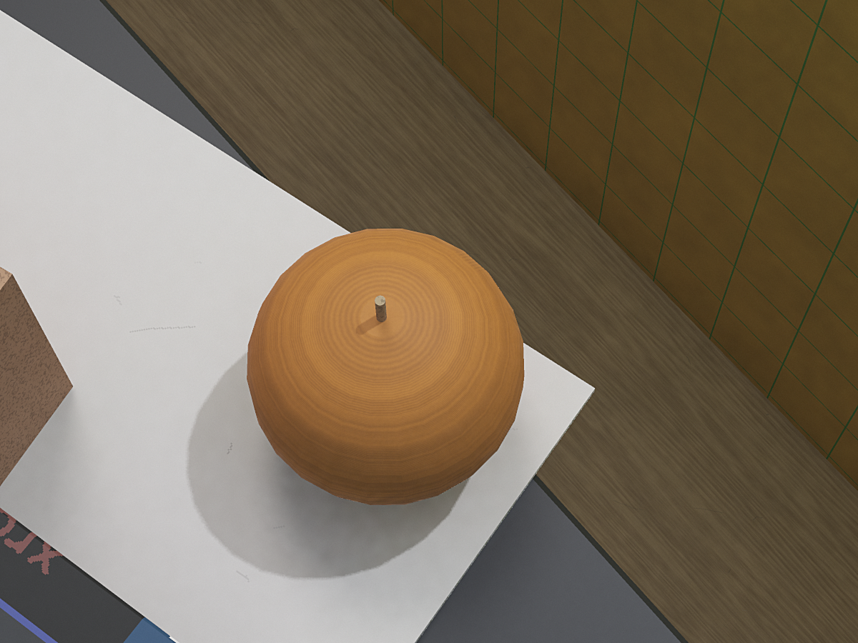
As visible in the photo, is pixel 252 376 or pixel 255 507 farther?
pixel 255 507

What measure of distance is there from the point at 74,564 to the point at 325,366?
74 millimetres

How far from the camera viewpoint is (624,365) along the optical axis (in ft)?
4.05

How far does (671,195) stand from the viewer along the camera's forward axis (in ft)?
3.74

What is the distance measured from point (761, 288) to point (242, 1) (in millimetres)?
461

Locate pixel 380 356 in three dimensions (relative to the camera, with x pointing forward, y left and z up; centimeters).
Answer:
(43.4, 1.2, -0.8)

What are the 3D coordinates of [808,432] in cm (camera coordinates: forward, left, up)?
(120.4, -24.8, -7.3)

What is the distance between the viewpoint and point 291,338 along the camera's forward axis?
17.37 inches

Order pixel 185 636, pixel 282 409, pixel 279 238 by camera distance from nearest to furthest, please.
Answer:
pixel 282 409
pixel 185 636
pixel 279 238

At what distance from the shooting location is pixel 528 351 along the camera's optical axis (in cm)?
50.2

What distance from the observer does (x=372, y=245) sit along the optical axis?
450mm

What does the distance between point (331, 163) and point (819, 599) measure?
1.465 ft

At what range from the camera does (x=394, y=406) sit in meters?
0.43

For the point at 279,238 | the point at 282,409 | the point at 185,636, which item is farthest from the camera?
the point at 279,238

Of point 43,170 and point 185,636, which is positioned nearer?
point 185,636

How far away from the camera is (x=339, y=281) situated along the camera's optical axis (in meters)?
0.44

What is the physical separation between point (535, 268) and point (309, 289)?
825mm

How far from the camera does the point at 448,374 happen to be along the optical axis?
1.431 feet

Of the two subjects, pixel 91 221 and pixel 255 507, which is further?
pixel 91 221

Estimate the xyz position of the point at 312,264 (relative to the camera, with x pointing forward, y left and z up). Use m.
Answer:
(0.452, 0.029, 0.014)

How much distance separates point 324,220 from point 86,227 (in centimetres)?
6.7

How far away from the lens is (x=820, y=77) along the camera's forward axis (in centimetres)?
90.3

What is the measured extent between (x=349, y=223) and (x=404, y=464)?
0.84 metres
